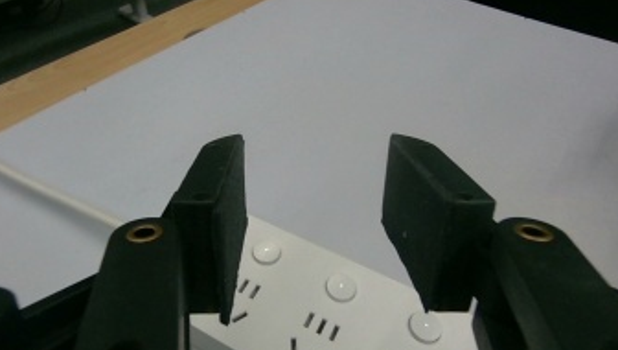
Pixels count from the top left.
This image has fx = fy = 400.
Along the camera's viewing axis, pixel (514,93) is 36.6 cm out.
Pixel (306,326) lies at roughly 18.3 cm from the camera.
The distance between the camera and pixel (302,295) comes out to 19.3 cm.
Relative to the camera, pixel (455,293) sits at a depth of 8.6 cm.
The depth gap between pixel (216,236) and the farther pixel (238,70) is 29.1 cm.
Pixel (306,326) and pixel (311,188) are 11.5 cm apart.
Relative to the camera, pixel (311,188) sits at a depth of 28.0 cm.
